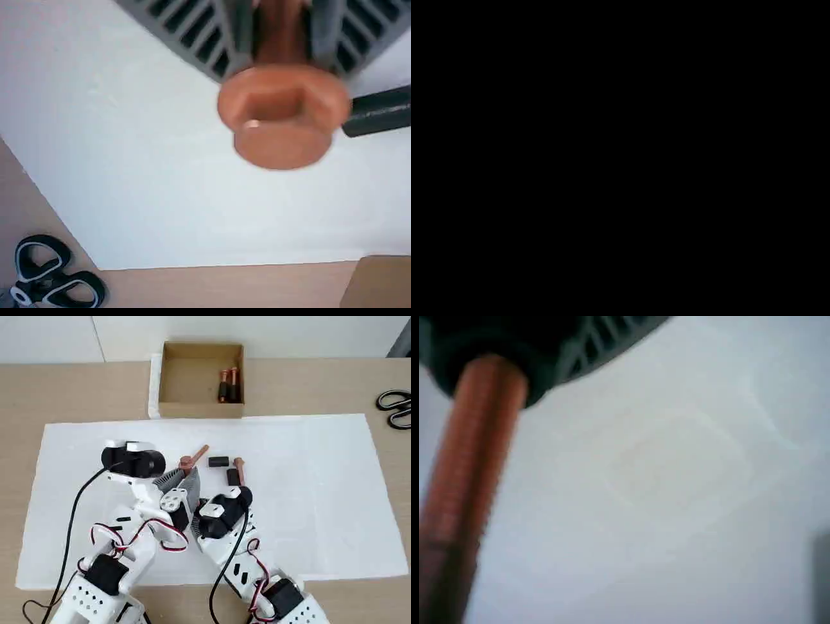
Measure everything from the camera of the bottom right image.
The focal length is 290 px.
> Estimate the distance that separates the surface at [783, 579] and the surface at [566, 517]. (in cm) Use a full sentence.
The estimated distance from the surface at [566, 517] to the surface at [783, 579] is 16.9 centimetres.
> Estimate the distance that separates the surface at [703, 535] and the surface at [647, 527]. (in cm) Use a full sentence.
The estimated distance from the surface at [647, 527] to the surface at [703, 535] is 4.3 centimetres.
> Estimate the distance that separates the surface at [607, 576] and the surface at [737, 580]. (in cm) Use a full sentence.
The estimated distance from the surface at [737, 580] to the surface at [607, 576] is 9.1 centimetres.
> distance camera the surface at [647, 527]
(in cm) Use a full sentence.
Looking through the camera, the surface at [647, 527] is about 23.8 centimetres away.
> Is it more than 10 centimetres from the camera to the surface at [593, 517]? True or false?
true
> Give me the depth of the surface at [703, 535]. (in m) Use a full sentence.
The distance between the lens and the surface at [703, 535] is 0.229 metres.
